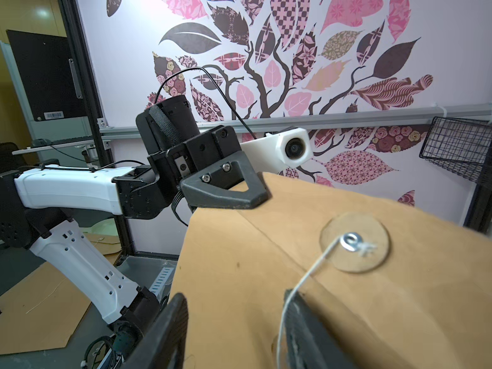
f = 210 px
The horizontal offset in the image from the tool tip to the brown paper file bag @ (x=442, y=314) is 6.6 centimetres to the right.
